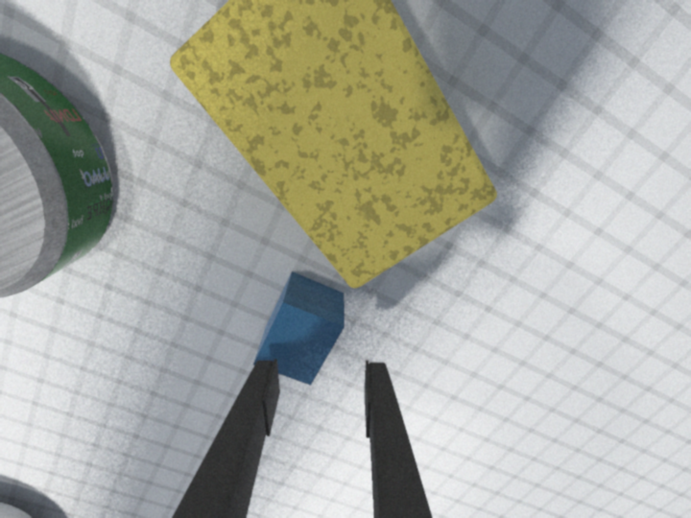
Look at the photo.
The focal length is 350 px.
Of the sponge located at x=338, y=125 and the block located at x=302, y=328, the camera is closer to the sponge.
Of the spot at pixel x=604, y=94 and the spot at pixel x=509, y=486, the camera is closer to the spot at pixel x=604, y=94.
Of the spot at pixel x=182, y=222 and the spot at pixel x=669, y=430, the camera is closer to the spot at pixel x=182, y=222.
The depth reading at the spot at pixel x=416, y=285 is sixteen centimetres.
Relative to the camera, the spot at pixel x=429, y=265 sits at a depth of sixteen centimetres.
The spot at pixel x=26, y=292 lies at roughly sixteen centimetres from the camera.
